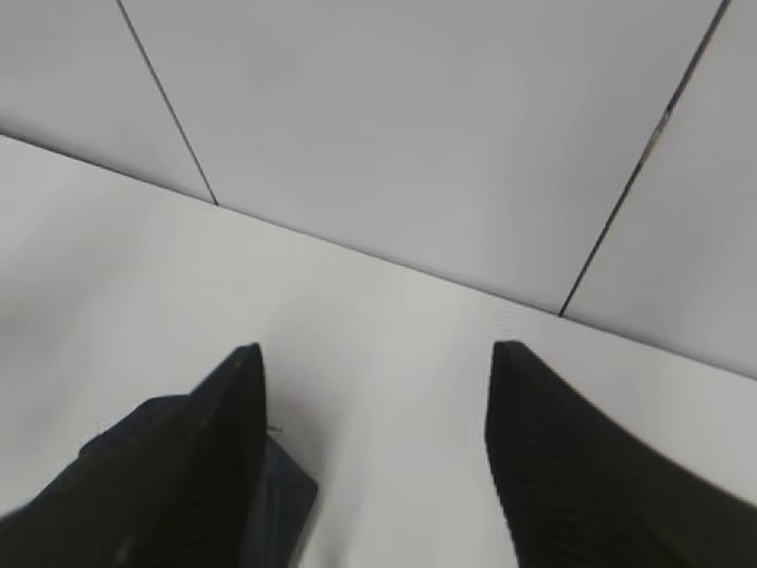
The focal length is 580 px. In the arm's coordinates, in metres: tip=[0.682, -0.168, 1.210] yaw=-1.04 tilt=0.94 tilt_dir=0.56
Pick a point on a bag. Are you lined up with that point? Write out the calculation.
Bag: pixel (291, 504)
Going straight down, the gripper lands at: (391, 538)
Gap right in the image ≈ -0.082 m
Gap up in the image ≈ 0.026 m
Image right, in the arm's axes = (cos(yaw), sin(yaw)) = (cos(-1.04), sin(-1.04)) = (0.506, -0.862)
Image up, in the arm's axes = (-sin(yaw), cos(yaw)) = (0.862, 0.506)
Move = gap right × image right + gap up × image up = -0.082 × (0.506, -0.862) + 0.026 × (0.862, 0.506) = (-0.019, 0.084) m
New position = tip + move = (0.682, -0.168) + (-0.019, 0.084) = (0.663, -0.084) m
Length of the move = √((-0.019)² + 0.084²) = 0.086 m
Lined up (within 0.02 m)? 0.086 ≥ 0.02, so no
